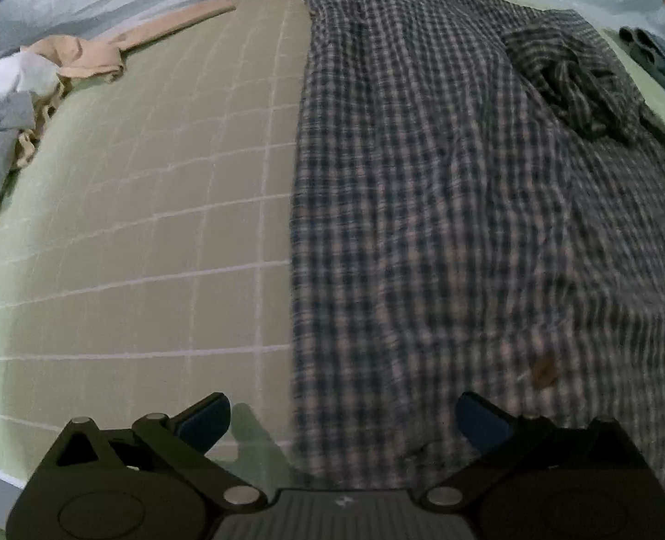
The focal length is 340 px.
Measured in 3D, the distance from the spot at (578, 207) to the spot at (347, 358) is 17.0 cm.
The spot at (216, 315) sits 17.1 cm from the camera.
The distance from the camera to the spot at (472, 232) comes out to 15.2 cm.
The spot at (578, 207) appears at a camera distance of 17.0 cm.
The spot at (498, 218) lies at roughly 16.4 cm from the camera.
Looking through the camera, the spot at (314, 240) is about 17.9 cm away.
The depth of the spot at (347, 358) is 14.9 cm.
